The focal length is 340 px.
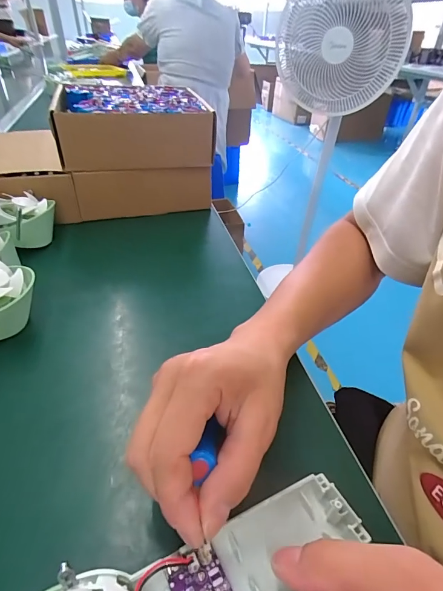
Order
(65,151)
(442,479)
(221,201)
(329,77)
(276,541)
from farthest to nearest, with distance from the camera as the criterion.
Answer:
(221,201)
(329,77)
(65,151)
(442,479)
(276,541)

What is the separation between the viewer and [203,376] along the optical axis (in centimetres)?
17.6

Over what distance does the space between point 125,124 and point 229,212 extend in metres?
1.029

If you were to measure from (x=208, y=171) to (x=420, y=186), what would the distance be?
305 millimetres

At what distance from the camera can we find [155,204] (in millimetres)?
514

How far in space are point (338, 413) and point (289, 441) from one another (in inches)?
5.66

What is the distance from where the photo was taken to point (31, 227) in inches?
16.11

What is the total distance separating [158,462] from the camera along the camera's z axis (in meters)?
0.161

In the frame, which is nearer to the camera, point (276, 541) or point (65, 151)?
point (276, 541)

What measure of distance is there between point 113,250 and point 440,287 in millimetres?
389

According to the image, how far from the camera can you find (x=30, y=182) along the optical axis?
1.440 ft

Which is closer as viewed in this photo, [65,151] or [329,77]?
[65,151]

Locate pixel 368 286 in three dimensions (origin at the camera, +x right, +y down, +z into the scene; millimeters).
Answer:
(149, -9, 347)

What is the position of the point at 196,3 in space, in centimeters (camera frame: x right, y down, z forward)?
(-12.2, -142.3, 166.9)

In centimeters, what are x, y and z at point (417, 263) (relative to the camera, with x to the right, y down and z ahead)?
(16.9, -2.7, 29.5)

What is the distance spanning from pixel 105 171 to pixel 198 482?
41.3 centimetres

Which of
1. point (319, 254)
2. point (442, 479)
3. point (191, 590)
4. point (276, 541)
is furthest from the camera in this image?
point (319, 254)

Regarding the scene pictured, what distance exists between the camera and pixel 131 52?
7.735 feet

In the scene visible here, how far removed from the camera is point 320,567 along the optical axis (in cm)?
15.0

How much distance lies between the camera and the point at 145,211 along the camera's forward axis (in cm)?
51.4

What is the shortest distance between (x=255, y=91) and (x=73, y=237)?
8.076 ft

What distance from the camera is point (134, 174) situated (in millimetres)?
473

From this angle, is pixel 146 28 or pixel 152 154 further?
pixel 146 28
